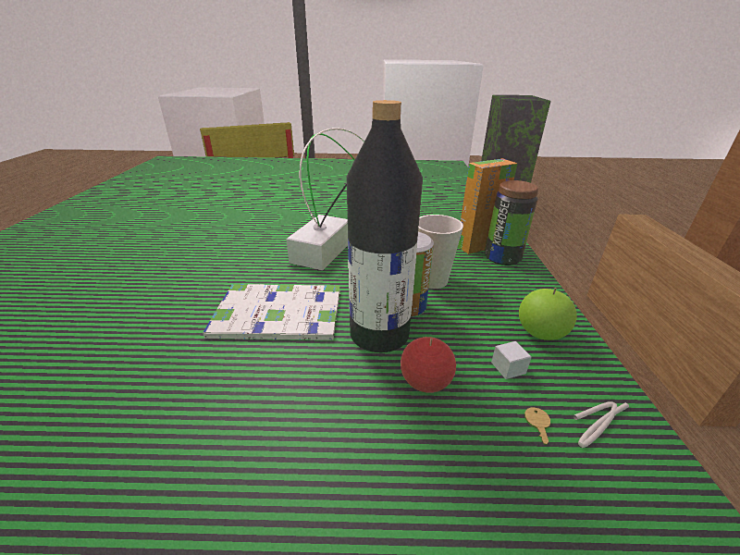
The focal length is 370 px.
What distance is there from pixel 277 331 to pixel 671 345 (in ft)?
5.416

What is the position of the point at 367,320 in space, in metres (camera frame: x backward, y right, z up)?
(-0.484, -0.003, -0.057)

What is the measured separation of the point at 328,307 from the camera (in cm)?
57.8

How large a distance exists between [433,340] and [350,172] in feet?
0.720

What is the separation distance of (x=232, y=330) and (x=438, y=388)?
30.1cm

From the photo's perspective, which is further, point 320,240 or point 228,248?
point 228,248

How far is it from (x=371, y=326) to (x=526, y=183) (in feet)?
1.378

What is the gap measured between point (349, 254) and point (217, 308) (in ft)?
0.822

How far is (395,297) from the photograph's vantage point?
46.3cm

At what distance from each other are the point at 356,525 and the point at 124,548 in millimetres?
195

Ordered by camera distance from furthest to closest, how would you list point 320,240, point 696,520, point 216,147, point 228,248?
1. point 216,147
2. point 228,248
3. point 320,240
4. point 696,520

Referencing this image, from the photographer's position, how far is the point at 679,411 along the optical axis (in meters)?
1.398

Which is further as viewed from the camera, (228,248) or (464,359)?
(228,248)

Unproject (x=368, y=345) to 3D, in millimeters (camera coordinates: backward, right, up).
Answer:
(-506, -2, -94)

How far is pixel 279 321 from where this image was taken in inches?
21.56

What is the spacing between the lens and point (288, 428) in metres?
0.405

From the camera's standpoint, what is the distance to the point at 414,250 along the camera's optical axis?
45.2 centimetres

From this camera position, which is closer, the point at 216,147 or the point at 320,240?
the point at 320,240

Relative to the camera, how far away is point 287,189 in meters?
1.100

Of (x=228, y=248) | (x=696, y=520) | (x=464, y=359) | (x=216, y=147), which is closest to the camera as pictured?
(x=696, y=520)

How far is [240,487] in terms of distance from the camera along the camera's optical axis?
1.150 ft

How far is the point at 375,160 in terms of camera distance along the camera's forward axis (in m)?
0.386

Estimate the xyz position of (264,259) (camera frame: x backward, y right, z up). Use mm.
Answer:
(-731, -211, 36)
